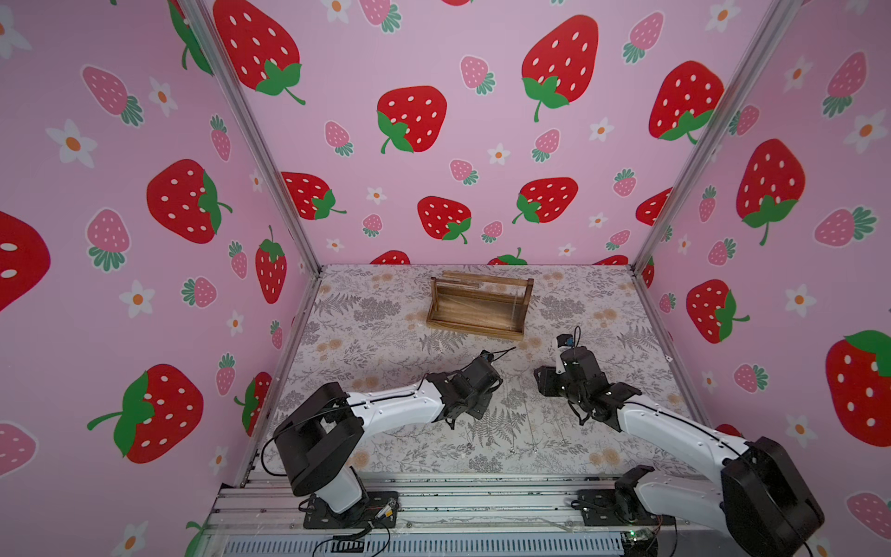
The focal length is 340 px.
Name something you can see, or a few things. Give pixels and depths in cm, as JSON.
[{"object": "aluminium base rail", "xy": [413, 516], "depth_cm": 75.1}, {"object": "wooden jewelry display stand", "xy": [461, 301], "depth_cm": 113.6}]
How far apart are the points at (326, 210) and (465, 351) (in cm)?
63.1
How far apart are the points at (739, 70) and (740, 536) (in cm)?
95.2
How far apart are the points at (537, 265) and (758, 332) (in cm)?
64.2
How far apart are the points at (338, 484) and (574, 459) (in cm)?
55.5
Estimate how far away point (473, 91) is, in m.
0.838
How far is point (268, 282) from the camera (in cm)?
98.4
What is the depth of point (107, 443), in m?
0.546
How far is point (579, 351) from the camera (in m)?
0.702
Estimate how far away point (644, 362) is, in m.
0.996
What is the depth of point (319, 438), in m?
0.477
